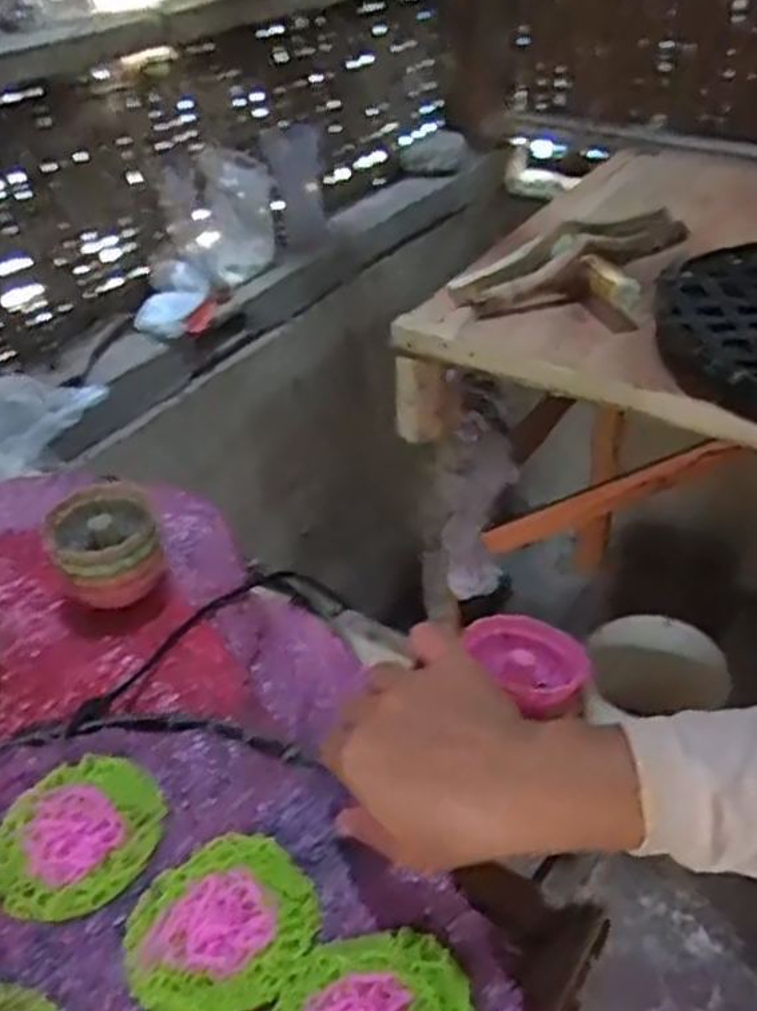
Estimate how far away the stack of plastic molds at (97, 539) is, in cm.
55.8
